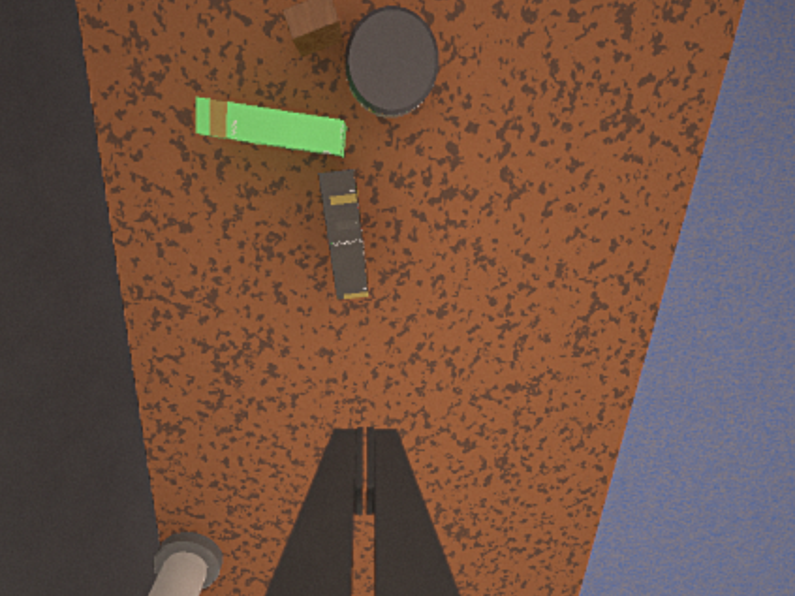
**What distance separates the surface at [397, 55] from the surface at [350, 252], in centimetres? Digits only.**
17.8

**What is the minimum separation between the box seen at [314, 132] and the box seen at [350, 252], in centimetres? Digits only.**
1.2

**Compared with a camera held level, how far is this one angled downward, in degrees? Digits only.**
74

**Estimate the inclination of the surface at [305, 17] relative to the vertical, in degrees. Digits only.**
90

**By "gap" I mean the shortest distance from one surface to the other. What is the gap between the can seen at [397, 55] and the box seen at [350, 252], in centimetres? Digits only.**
5.4

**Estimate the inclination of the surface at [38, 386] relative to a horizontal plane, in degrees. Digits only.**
90

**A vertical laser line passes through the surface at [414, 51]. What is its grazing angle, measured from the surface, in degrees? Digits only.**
90

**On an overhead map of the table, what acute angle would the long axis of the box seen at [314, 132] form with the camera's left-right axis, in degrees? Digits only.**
9

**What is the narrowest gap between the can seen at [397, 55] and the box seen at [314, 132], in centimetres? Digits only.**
2.4

